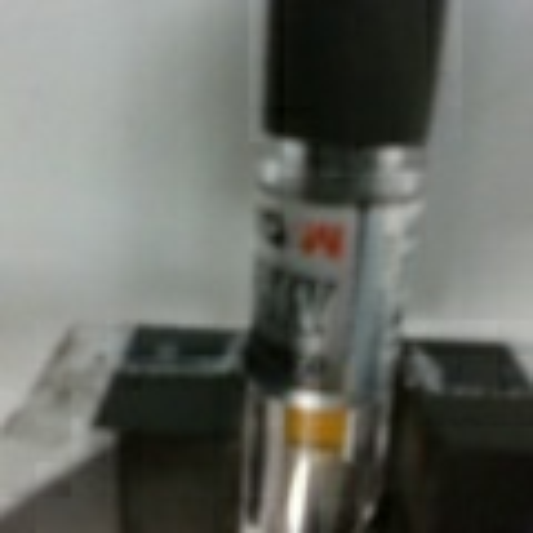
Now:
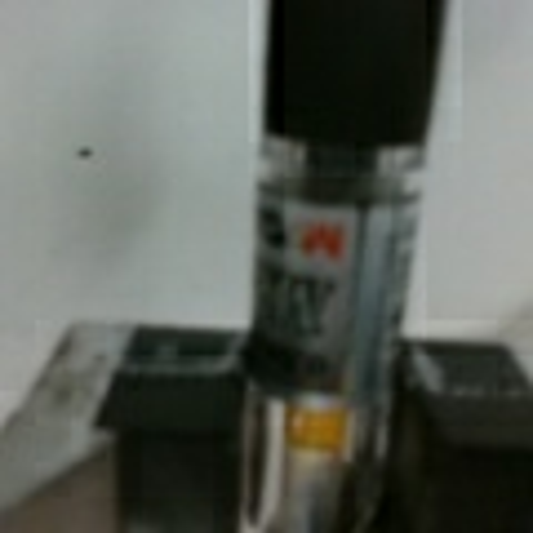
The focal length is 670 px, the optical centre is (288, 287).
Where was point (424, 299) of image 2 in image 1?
out of view
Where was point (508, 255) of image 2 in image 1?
out of view
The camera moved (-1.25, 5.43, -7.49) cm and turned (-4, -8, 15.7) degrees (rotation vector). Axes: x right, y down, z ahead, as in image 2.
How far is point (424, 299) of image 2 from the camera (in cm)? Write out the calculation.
Same point in image 1: out of view, so can't triangulate
Estimated depth ≈ 19.2 cm
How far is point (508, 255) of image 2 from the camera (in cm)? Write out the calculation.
Same point in image 1: out of view, so can't triangulate
Estimated depth ≈ 18.6 cm
